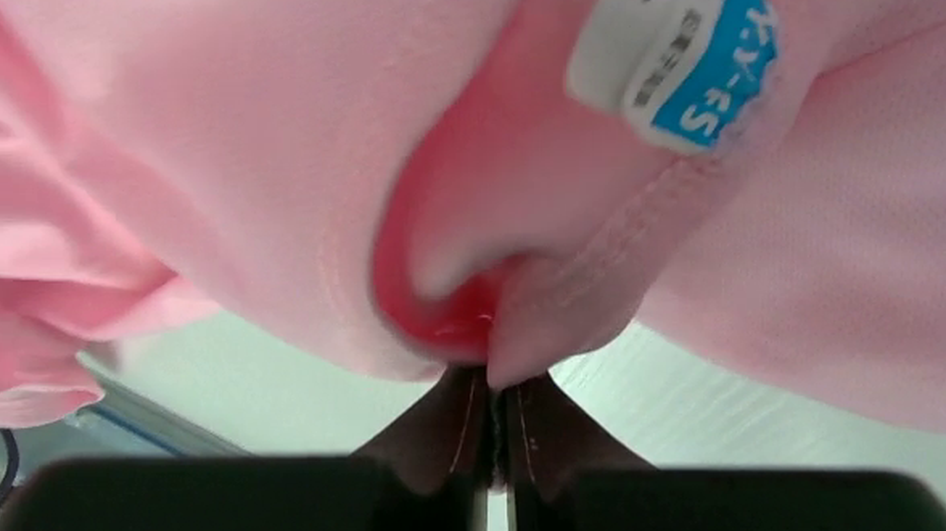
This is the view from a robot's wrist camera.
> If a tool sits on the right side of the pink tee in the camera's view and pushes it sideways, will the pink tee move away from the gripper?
yes
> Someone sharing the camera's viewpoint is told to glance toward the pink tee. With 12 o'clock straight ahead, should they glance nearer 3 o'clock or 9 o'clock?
9 o'clock
